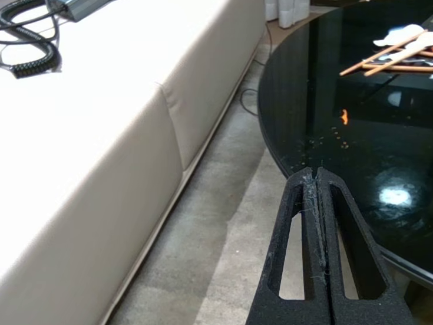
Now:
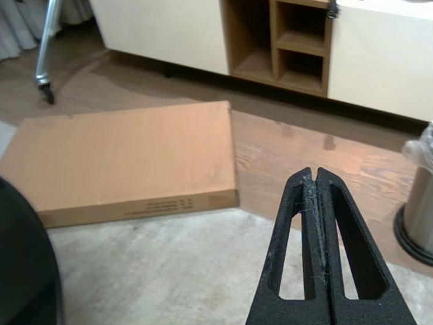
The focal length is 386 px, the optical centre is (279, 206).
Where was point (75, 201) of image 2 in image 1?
hidden
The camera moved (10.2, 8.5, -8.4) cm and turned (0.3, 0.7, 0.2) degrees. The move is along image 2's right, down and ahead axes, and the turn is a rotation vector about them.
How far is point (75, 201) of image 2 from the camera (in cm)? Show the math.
Same point in image 1: hidden, so can't triangulate
Estimated depth ≈ 105.1 cm
